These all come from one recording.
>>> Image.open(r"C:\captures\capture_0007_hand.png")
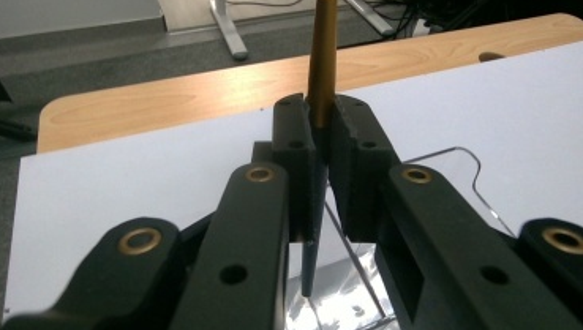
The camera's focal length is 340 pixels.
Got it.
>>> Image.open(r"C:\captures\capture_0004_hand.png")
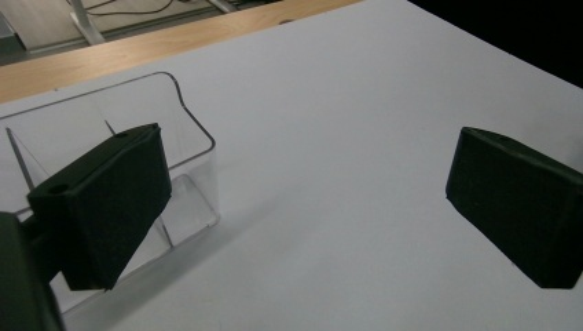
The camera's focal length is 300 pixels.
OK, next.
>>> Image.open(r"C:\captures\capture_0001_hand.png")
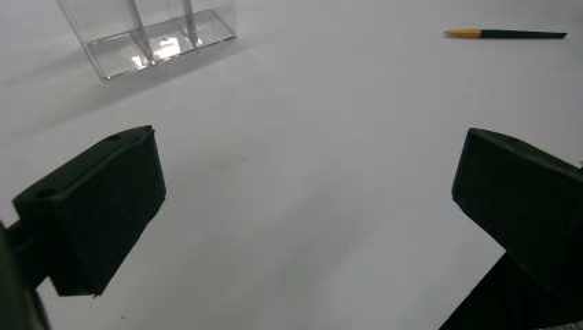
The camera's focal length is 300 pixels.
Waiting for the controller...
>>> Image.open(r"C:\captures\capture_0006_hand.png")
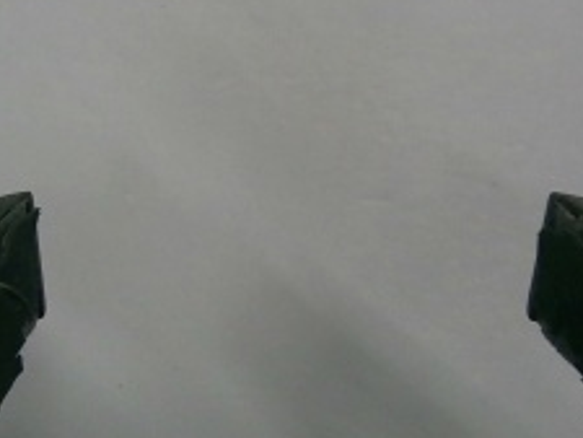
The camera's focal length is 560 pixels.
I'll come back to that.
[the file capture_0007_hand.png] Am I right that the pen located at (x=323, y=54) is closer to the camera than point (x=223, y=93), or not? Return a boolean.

true

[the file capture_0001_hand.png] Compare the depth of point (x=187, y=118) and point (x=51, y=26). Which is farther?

point (x=51, y=26)

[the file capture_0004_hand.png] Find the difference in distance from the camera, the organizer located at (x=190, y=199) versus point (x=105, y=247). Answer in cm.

12.3cm

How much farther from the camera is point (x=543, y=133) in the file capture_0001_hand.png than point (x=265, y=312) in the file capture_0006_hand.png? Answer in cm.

10.0cm

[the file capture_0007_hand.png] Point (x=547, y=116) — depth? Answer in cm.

35.9cm

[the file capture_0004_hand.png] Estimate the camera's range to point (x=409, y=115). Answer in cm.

35.1cm

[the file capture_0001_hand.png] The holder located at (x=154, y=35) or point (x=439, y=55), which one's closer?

the holder located at (x=154, y=35)

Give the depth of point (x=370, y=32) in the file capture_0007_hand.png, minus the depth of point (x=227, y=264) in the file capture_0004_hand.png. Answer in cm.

155.2cm

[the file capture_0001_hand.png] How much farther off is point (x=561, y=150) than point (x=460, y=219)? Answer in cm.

4.0cm

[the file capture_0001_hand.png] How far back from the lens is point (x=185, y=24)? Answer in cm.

24.5cm

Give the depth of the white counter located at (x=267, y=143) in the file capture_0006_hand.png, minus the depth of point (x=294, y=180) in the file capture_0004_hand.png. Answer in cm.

-11.0cm

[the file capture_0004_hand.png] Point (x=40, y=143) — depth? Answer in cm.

15.9cm

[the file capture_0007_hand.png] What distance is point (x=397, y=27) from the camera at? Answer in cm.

178.3cm

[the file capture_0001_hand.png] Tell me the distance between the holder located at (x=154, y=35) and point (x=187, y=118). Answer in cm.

7.7cm

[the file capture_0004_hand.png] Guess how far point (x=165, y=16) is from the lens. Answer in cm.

173.8cm

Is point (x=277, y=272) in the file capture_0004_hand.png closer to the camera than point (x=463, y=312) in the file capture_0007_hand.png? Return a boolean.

false

